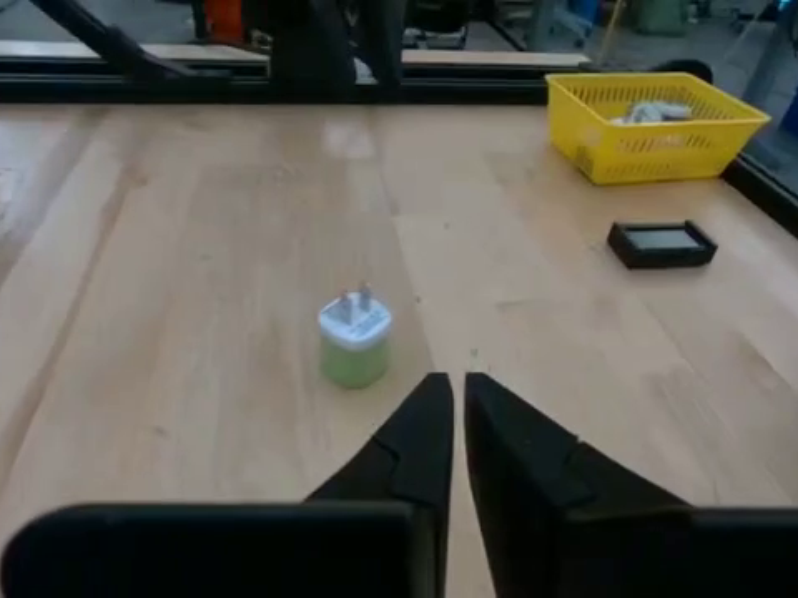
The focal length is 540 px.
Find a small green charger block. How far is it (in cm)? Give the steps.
Position in the image: (354, 318)
Edges: (355, 293), (355, 387)
Apparent span = 387 − 293 = 94 px
Actual span ≈ 4.7 cm
Depth = focal length × actual span / apparent span = 540 × 4.7 / 94 = 27.0 cm
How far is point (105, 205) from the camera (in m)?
0.38
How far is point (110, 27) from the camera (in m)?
0.47
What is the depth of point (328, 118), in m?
0.53
